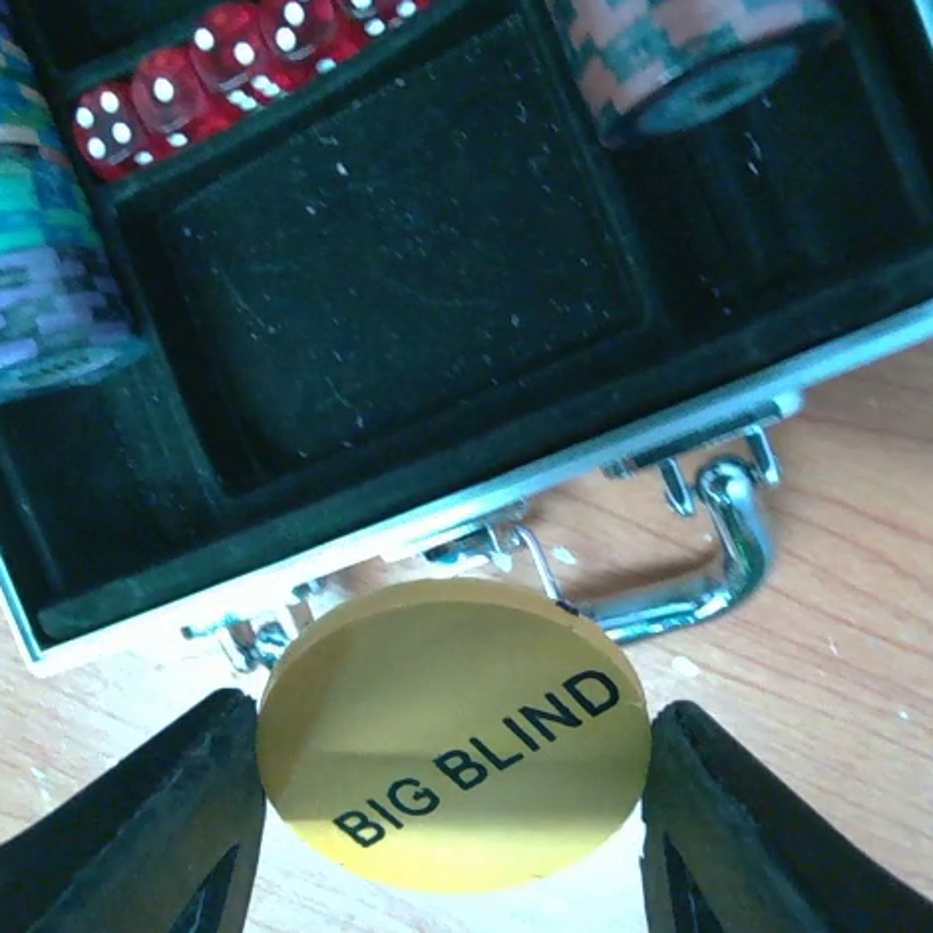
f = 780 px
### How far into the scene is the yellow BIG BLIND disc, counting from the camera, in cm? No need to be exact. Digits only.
9

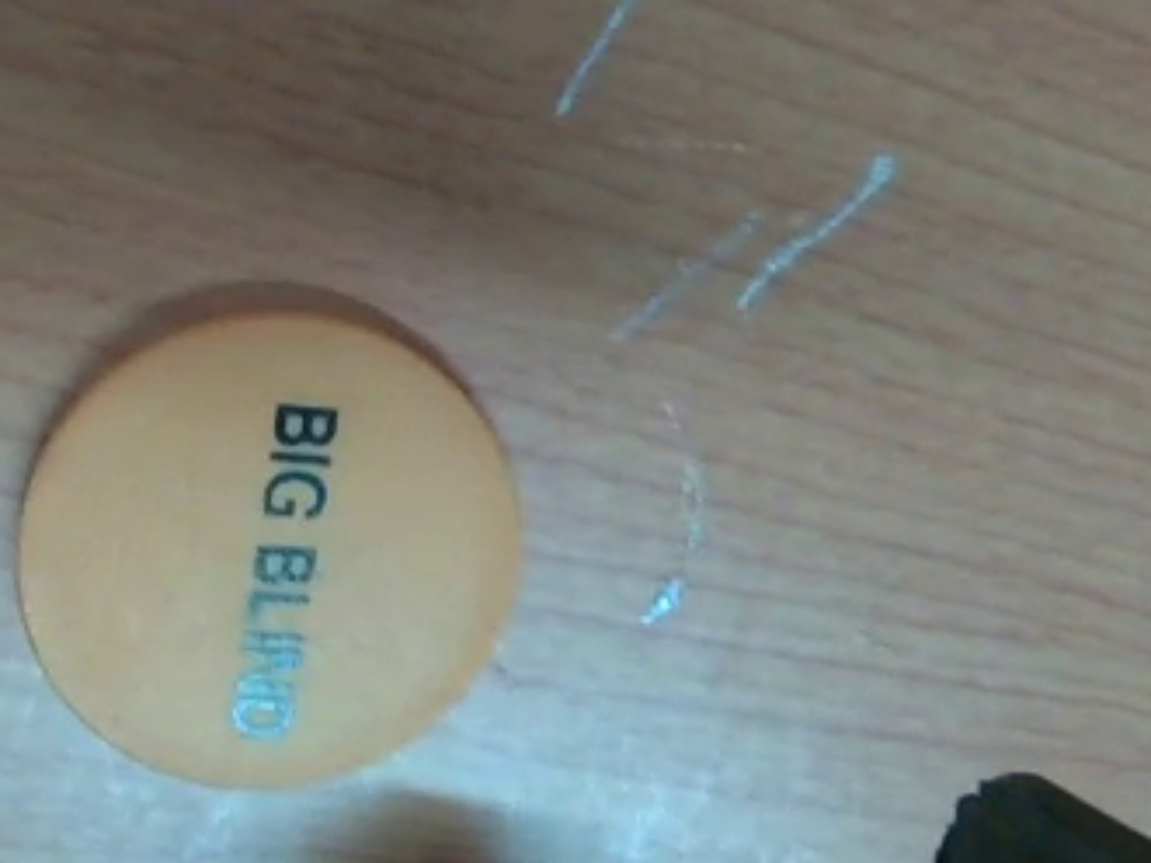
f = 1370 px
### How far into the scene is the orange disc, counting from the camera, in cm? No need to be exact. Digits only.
13

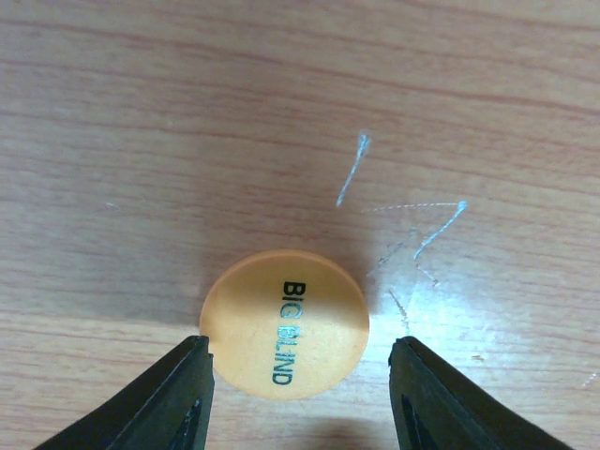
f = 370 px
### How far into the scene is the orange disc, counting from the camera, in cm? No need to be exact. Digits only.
10

